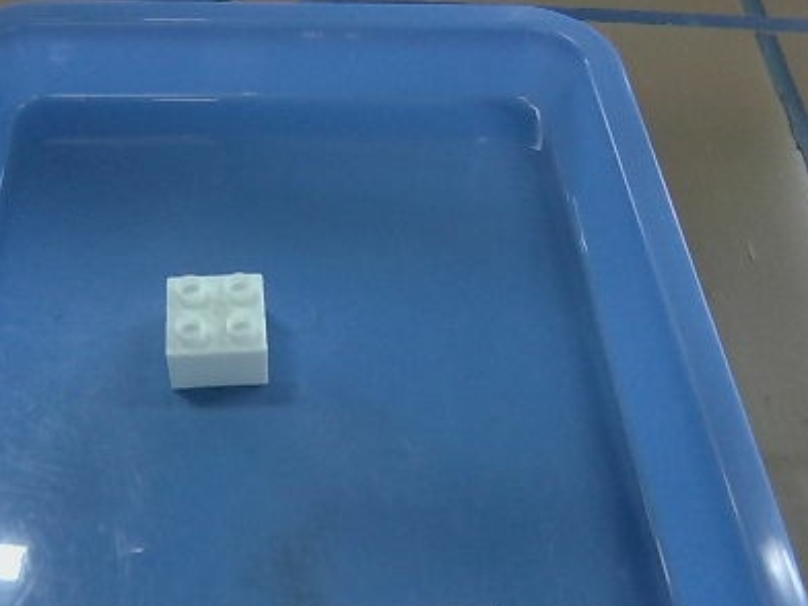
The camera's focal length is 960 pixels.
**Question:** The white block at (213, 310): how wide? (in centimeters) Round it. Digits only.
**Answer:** 3

